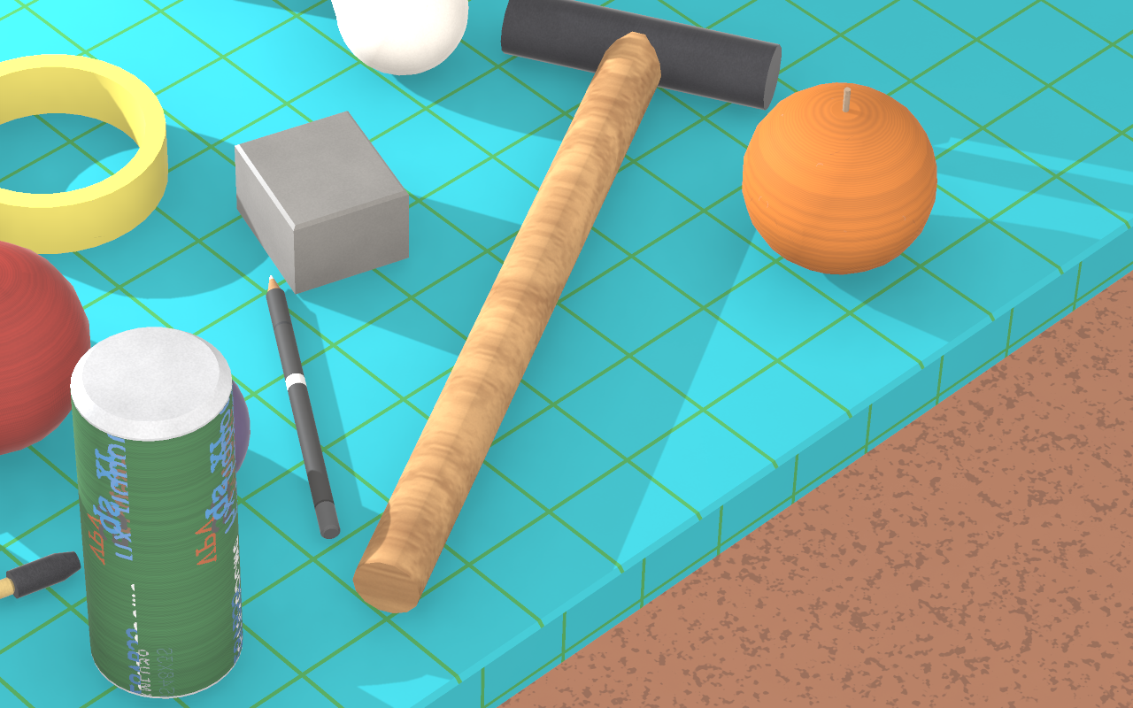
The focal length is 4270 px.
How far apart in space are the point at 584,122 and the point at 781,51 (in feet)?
0.318

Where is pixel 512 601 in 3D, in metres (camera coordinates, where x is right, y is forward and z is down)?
(-0.019, 1.515, 0.088)

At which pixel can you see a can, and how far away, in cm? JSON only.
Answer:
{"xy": [158, 511], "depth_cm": 140.9}

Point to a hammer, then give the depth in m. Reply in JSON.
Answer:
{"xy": [546, 251], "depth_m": 1.613}

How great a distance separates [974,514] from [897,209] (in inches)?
32.18

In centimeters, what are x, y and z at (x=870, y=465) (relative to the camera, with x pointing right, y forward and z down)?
(17.3, 242.8, 6.3)

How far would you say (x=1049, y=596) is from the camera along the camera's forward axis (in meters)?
2.357

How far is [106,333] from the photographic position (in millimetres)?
1611

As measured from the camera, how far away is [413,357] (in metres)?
1.605

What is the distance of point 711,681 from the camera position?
7.563ft

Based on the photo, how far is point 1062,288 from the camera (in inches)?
65.25

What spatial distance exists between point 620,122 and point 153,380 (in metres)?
0.329

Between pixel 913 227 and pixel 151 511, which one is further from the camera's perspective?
pixel 913 227

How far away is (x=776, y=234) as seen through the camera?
1.615 meters

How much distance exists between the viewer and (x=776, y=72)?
1715mm

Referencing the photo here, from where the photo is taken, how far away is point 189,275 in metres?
1.635

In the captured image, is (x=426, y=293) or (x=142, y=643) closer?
(x=142, y=643)

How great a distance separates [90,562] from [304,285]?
21.5 centimetres

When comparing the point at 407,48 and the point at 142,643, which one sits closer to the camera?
the point at 142,643
